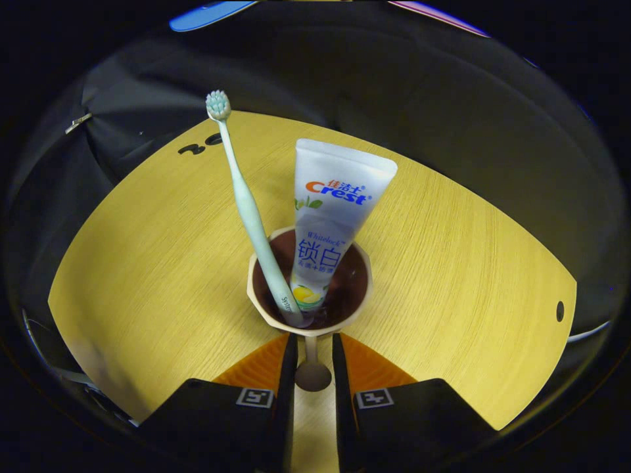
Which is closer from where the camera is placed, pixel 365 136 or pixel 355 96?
pixel 355 96

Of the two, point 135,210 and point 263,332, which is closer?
point 263,332

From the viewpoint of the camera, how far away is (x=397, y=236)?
27.8 centimetres

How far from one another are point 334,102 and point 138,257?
46.7 cm

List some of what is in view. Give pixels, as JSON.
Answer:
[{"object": "pale green toothbrush", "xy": [248, 211]}, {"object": "white toothpaste tube", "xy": [330, 216]}, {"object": "beige cup", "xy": [309, 314]}]

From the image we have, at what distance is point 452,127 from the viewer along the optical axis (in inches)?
9.67

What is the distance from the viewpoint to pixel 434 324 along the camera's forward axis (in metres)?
0.21

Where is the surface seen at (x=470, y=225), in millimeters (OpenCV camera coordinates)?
(272, -25, 299)

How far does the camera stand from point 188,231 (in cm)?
27.3

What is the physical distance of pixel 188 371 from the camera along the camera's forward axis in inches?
6.61

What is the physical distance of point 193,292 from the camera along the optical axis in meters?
0.23

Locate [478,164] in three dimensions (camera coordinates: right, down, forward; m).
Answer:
(0.290, -0.149, 0.275)

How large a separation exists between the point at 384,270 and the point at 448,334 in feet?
0.44

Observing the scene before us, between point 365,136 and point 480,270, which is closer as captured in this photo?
point 480,270

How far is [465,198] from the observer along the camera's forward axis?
1.096ft

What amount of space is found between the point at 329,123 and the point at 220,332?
47.6 centimetres

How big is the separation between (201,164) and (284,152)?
174mm

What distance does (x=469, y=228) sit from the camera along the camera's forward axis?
0.964 feet
